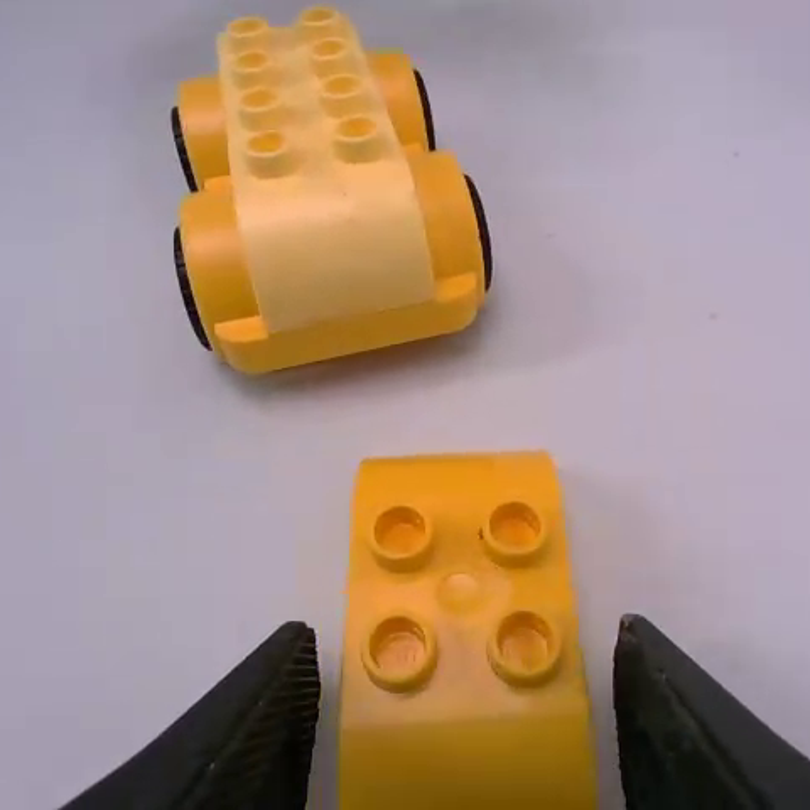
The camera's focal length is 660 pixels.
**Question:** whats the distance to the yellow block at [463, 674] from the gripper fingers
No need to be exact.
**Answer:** Approximately 0.01 meters.

